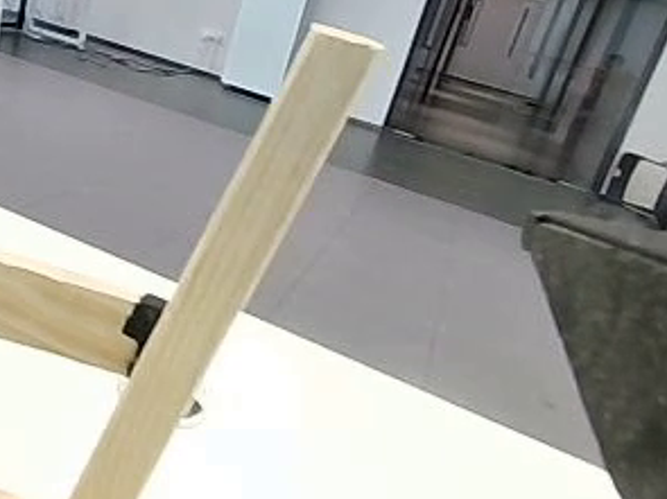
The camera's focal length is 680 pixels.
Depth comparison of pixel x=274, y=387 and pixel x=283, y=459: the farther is pixel x=274, y=387.
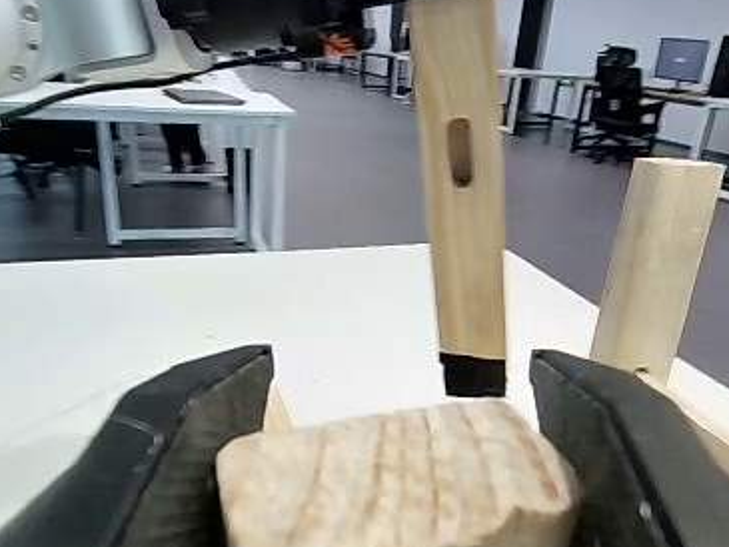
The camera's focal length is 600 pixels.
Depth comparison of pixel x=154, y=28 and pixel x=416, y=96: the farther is pixel x=154, y=28.
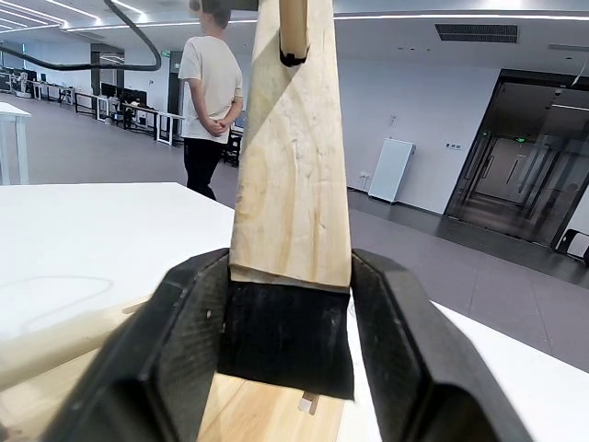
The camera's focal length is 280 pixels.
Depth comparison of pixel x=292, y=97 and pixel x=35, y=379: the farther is pixel x=35, y=379.
